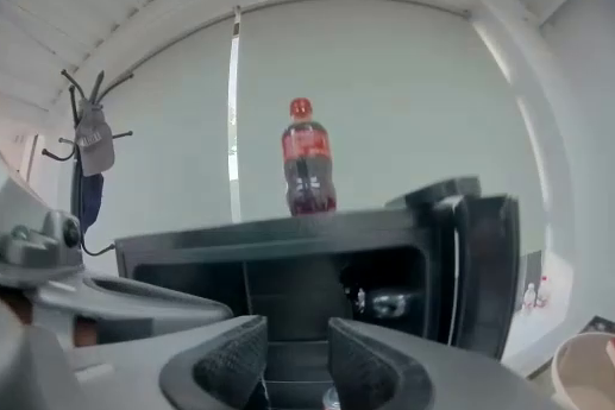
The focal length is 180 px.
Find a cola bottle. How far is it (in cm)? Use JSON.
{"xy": [308, 164], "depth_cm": 19.2}
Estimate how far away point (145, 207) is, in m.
0.815
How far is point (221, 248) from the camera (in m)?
0.154
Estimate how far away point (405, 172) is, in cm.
65.1
